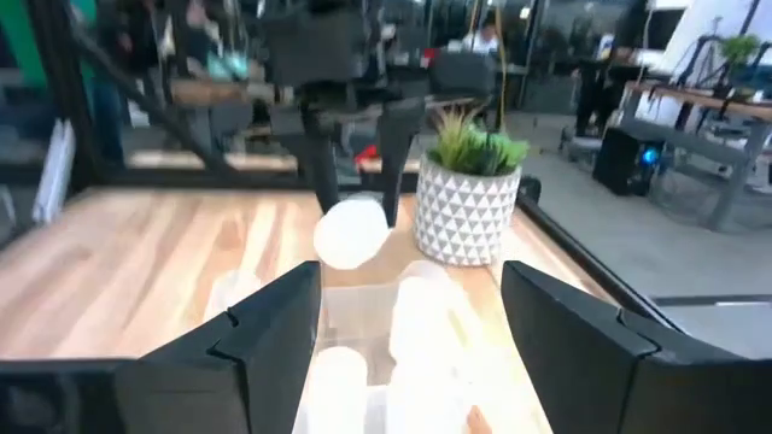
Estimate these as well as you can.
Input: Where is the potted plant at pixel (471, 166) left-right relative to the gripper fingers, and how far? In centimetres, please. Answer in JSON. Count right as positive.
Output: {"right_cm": 9.6}
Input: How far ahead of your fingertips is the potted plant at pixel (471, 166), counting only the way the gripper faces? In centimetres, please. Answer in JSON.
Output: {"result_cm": 37.3}
